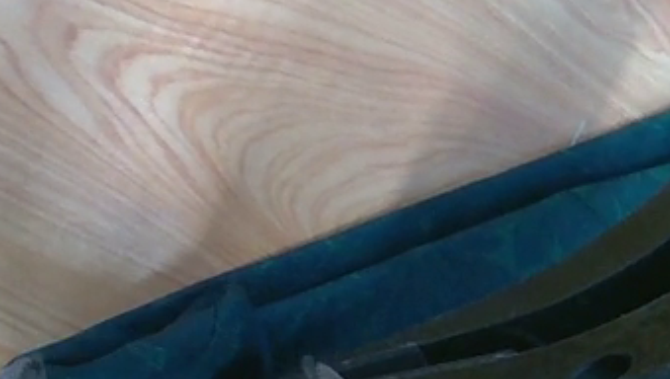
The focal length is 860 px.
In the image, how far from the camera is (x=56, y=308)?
0.166 metres

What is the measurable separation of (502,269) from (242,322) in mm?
75

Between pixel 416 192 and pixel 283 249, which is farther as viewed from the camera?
pixel 416 192

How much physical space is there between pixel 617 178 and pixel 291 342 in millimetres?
108

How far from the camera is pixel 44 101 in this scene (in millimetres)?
163

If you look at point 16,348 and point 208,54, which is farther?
point 208,54

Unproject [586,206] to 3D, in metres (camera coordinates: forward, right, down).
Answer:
(0.237, 0.063, 0.005)

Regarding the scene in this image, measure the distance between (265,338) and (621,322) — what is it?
0.247 feet

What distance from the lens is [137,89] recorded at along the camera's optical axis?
17.4cm

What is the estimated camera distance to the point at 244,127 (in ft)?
0.620

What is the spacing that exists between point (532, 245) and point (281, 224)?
0.069 m

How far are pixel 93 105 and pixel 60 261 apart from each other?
1.27 inches

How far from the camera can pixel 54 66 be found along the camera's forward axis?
0.164m

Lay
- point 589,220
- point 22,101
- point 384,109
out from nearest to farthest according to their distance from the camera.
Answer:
point 22,101 < point 384,109 < point 589,220

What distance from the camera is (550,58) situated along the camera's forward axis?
0.241 meters

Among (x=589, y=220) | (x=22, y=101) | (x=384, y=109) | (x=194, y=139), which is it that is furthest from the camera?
(x=589, y=220)

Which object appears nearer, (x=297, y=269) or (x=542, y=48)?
(x=297, y=269)

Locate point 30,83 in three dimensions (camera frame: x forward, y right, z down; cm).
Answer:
(16.1, -5.9, -2.1)

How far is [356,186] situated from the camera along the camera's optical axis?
0.681 ft

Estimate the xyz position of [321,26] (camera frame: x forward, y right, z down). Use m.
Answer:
(0.199, -0.004, -0.036)

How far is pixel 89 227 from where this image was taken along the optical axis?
17.0 centimetres

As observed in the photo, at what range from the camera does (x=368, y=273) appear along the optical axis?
0.205 m

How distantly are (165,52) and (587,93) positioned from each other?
125 mm
